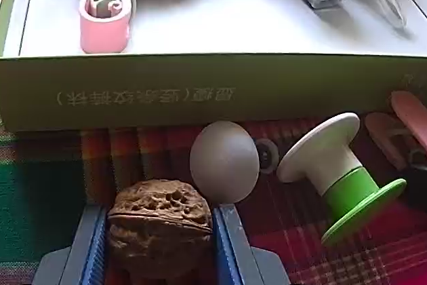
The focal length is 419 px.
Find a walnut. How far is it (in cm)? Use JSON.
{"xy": [158, 227], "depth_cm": 10.7}
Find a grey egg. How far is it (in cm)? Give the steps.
Location: (224, 162)
Endpoints: (190, 166), (259, 159)
Apparent size = sqrt((259 - 190)**2 + (166 - 159)**2) = 69 px
Actual size ~ 2.1 cm
Depth = focal length * actual size / apparent size = 419 * 2.1 / 69 = 12.8 cm
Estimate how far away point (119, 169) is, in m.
0.142
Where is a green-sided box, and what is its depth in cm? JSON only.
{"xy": [226, 93], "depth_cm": 14.1}
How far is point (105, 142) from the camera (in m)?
0.149
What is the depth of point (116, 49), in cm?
17.2
